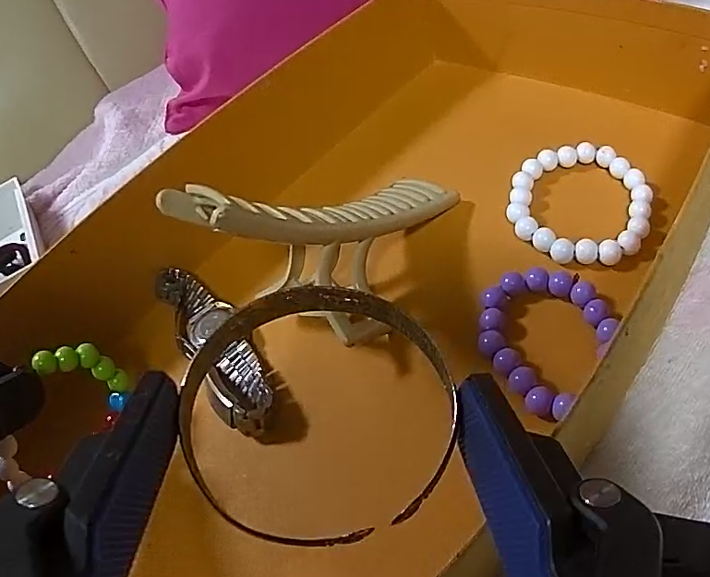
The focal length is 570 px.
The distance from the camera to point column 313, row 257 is 240 millimetres.
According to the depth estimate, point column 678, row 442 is 152 millimetres from the camera.
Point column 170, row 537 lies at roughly 179 millimetres from the camera.
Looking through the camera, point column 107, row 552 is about 73 millimetres away.
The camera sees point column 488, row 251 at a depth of 221 millimetres.
